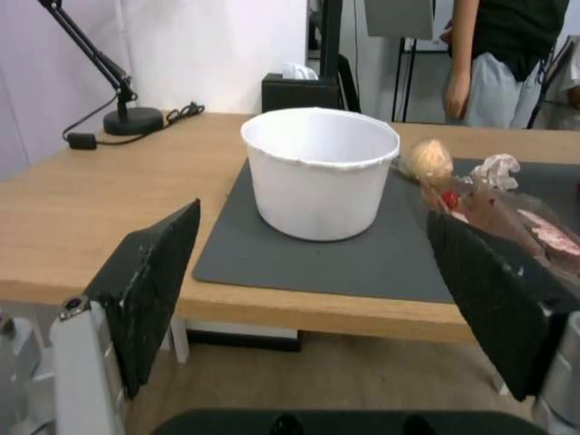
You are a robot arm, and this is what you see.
Q1. Is pixel (374, 400) or the bowl at (319, 170) the nearer one? Reply in plain English.
A1. Of the two, pixel (374, 400) and the bowl at (319, 170), the one nearest the camera is the bowl at (319, 170).

Q2. is pixel (301, 356) nearer to camera compared to pixel (126, 201)
True or false?
A2. False

Q3. Who's closer to the camera, pixel (521, 145) or pixel (435, 298)? Reply in plain English.
A3. Between pixel (521, 145) and pixel (435, 298), the one closer to the camera is pixel (435, 298).

Q4. Say whether pixel (434, 396) is located less than 60 in from the camera that shot this. True or false?
A4. True

